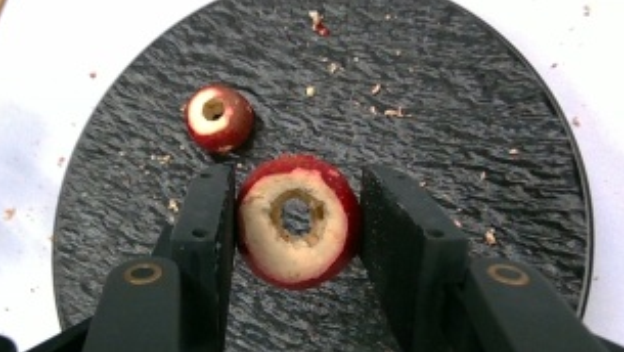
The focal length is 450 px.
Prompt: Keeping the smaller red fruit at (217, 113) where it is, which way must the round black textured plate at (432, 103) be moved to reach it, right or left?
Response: Left.

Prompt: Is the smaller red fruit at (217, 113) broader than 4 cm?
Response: No.

